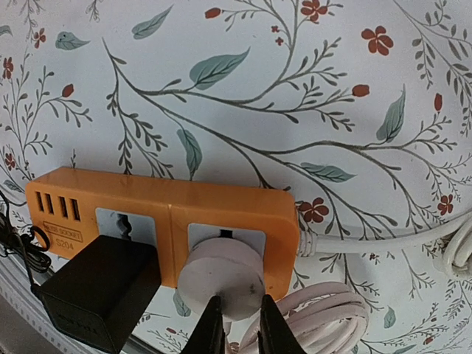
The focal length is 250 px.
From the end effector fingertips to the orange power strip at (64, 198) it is 0.104 metres.
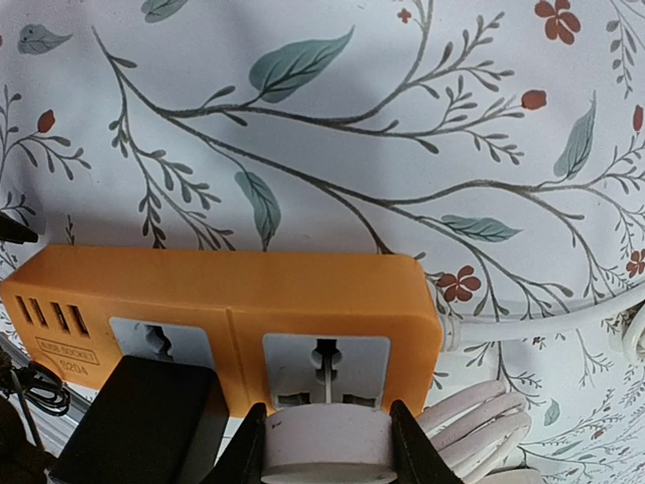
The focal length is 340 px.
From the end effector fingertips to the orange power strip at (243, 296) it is 0.044 metres.
